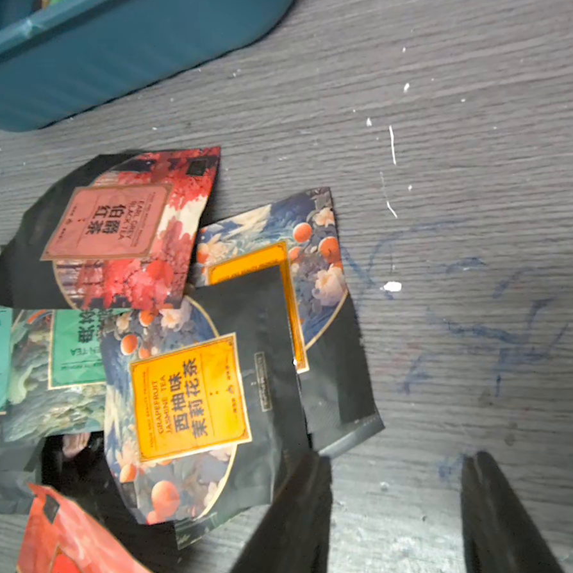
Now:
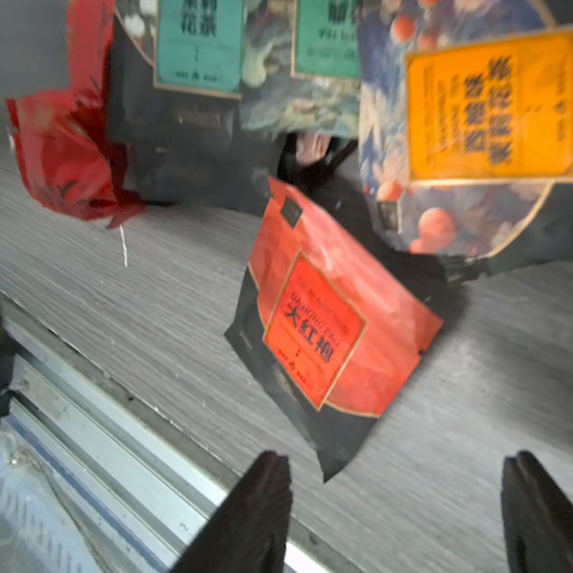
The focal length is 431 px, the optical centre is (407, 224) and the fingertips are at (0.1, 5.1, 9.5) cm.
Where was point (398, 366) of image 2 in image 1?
out of view
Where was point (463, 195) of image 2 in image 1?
[179, 466]
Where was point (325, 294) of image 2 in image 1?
out of view
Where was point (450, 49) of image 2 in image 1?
[158, 357]
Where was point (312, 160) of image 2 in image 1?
[77, 451]
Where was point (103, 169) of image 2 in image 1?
out of view
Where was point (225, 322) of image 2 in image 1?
out of view
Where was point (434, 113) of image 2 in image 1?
[152, 405]
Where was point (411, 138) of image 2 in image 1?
[138, 427]
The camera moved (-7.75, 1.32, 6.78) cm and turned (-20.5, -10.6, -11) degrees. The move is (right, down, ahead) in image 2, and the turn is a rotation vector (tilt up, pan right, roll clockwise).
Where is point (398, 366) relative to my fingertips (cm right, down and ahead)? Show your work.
Match in image 1: out of view, so can't triangulate
Estimated depth: about 13.9 cm
Right of the camera: about -0.3 cm
Down from the camera: about 4.3 cm
Offset = (right, down, depth) - fingertips = (-0.3, 4.3, 13.9) - (0.1, 5.1, 9.5) = (-0.4, -0.8, 4.4) cm
Would the fingertips close on that exact spot? no
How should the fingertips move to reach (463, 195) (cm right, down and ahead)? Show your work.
Match in image 1: (179, 466)
Lens distortion: small
Corrected for the turn = (179, 466) rotated by (20.5, 10.6, 11) degrees = (269, 250)
Shift in x = 269 - 463 = -194 px
Pixels from centre = 269 - 407 = -138 px
Depth = (focal length * move right - pixels from centre * move ahead) / shift = (431 * (-7.75) - (-138) * 6.78) / (-194) = (-3340.25 - (-935.64)) / (-194) = -2404.61 / (-194) = 12.4 cm
Right of the camera = (x - centre x) * depth / focal length = (463 - 407) * 12.4 / 431 = 1.6 cm
Down from the camera = (y - centre y) * depth / focal length = (195 - 224) * 12.4 / 431 = -0.8 cm
Offset = (right, down, depth) - fingertips = (1.6, -0.8, 12.4) - (0.1, 5.1, 9.5) = (1.5, -5.9, 2.9) cm
Would the fingertips close on that exact spot? no
